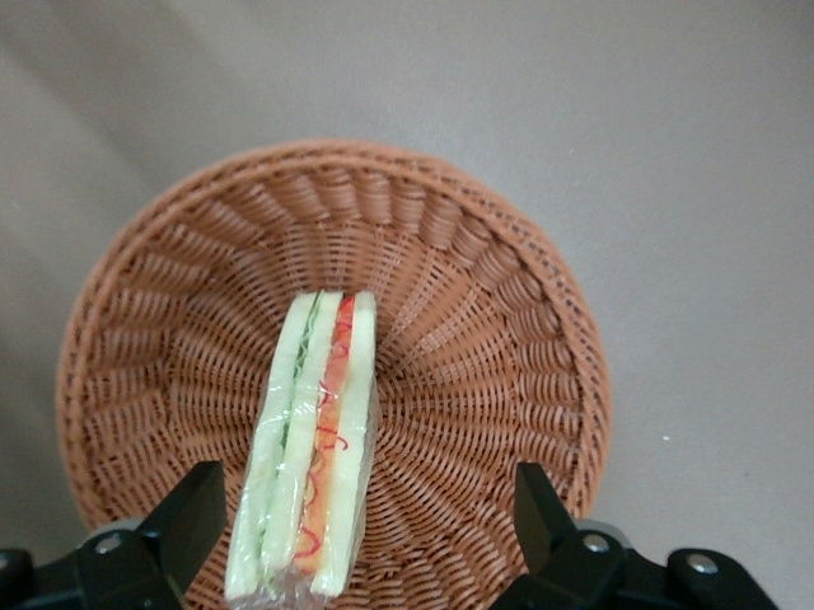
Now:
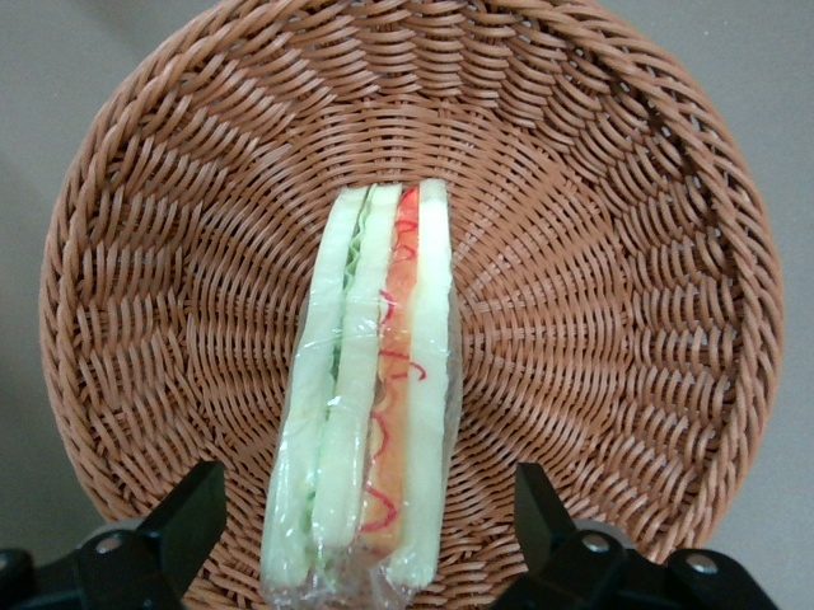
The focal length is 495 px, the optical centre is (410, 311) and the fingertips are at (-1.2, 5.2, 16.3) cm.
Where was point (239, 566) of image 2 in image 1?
[205, 582]
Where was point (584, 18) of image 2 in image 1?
[472, 193]
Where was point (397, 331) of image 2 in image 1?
[330, 413]
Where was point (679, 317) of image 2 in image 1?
[547, 396]
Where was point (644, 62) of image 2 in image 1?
[512, 226]
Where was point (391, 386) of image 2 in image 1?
[322, 454]
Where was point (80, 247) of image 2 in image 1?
[94, 334]
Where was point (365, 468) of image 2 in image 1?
[300, 514]
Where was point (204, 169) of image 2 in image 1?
[192, 271]
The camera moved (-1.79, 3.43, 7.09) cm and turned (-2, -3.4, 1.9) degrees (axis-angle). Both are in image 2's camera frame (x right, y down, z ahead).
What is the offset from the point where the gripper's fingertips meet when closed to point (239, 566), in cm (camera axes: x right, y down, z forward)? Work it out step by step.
In image 1: (205, 582)
Lens distortion: small
Corrected for the turn = (205, 582) rotated by (2, 3.4, -1.9) degrees = (250, 560)
Disparity in x = 250 - 239 = 11 px
Pixels from centre = 250 - 410 = -160 px
Depth = (focal length * move right - pixels from centre * move ahead) / disparity = (495 * (-1.79) - (-160) * 7.09) / 11 = (-886.05 - (-1134.4)) / 11 = 248.35 / 11 = 22.6 cm
Right of the camera = (x - centre x) * depth / focal length = (239 - 410) * 22.6 / 495 = -7.8 cm
Down from the camera = (y - centre y) * depth / focal length = (566 - 311) * 22.6 / 495 = 11.6 cm
Offset = (right, down, depth) - fingertips = (-7.8, 11.6, 22.6) - (-1.2, 5.2, 16.3) = (-6.6, 6.4, 6.3) cm
Is that point where the fingertips would close? no
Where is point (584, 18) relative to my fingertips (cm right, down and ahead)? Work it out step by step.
In image 1: (472, 193)
Lens distortion: small
Corrected for the turn = (472, 193) rotated by (2, 3.4, -1.9) degrees = (498, 171)
Disparity in y = 171 - 18 = 153 px
Pixels from centre = 171 - 311 = -140 px
Depth = (focal length * move down - pixels from centre * move ahead) / disparity = (495 * 3.43 - (-140) * 7.09) / 153 = (1697.85 - (-992.6)) / 153 = 2690.45 / 153 = 17.6 cm
Right of the camera = (x - centre x) * depth / focal length = (584 - 410) * 17.6 / 495 = 6.2 cm
Down from the camera = (y - centre y) * depth / focal length = (18 - 311) * 17.6 / 495 = -10.4 cm
Offset = (right, down, depth) - fingertips = (6.2, -10.4, 17.6) - (-1.2, 5.2, 16.3) = (7.4, -15.6, 1.3) cm
Is that point where the fingertips would close? no
